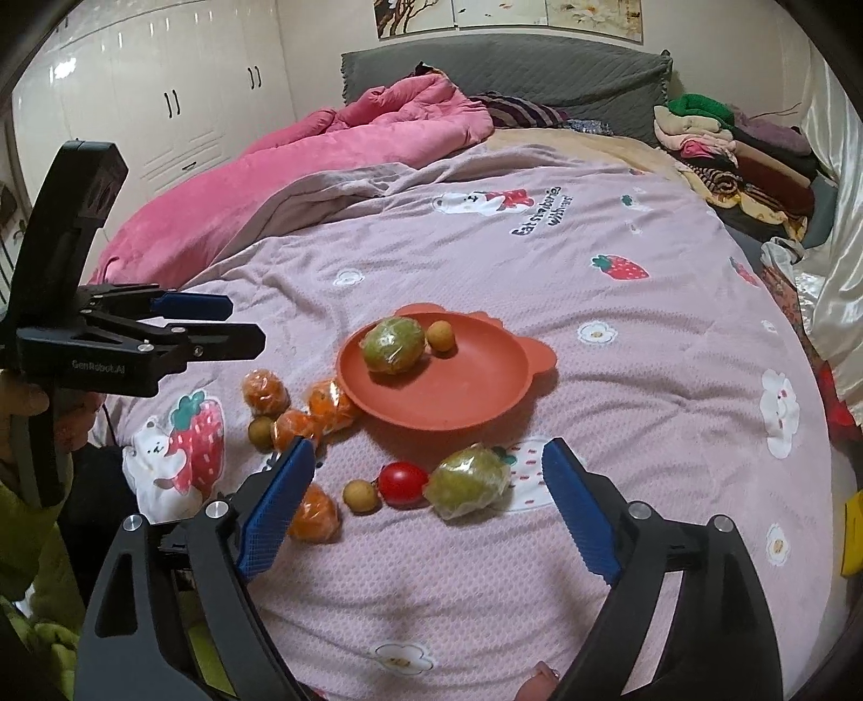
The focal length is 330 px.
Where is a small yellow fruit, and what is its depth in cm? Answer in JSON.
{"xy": [442, 339], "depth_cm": 28.0}
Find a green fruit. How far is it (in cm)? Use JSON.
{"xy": [394, 346], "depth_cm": 25.4}
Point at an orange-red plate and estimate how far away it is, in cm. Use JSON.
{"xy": [459, 390], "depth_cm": 25.4}
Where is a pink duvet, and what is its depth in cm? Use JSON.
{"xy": [415, 122], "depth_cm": 73.5}
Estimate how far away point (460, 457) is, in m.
0.19
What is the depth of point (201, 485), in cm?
21.1
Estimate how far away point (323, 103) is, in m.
2.03
